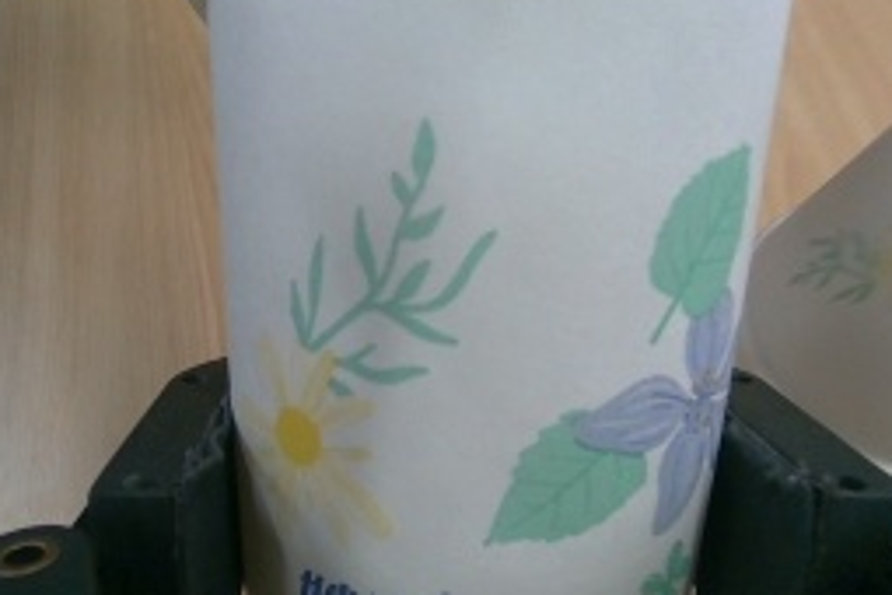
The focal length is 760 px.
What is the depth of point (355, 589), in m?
0.074
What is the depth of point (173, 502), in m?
0.068
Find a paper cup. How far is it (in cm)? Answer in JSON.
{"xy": [498, 106], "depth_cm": 5.8}
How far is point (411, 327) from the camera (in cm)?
6.4
